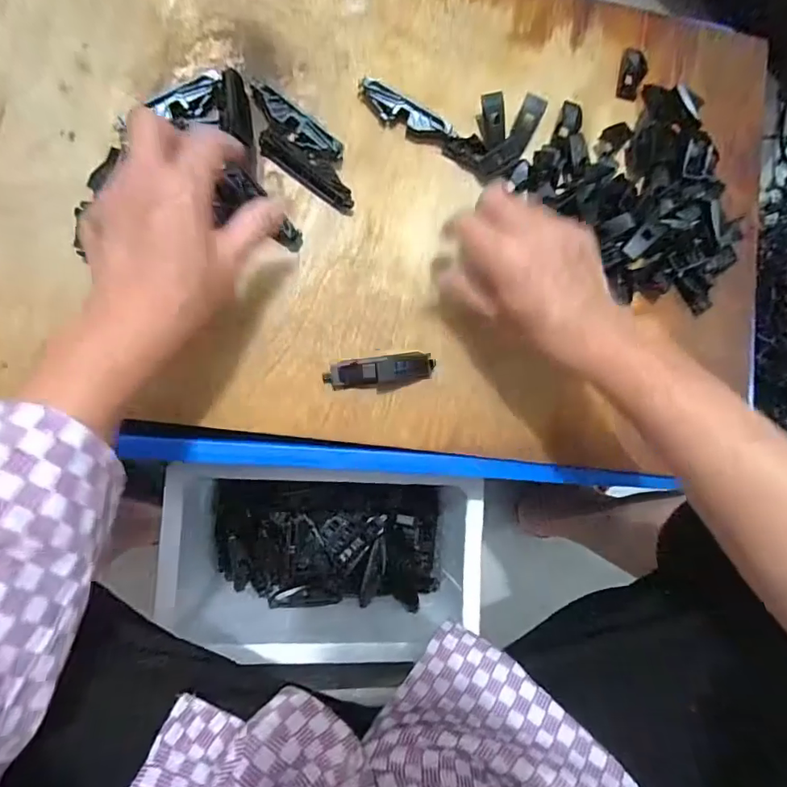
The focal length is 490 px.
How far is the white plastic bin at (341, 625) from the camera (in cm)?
53.4
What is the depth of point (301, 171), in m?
0.36
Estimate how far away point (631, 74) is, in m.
0.41
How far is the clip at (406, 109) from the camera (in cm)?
38.4
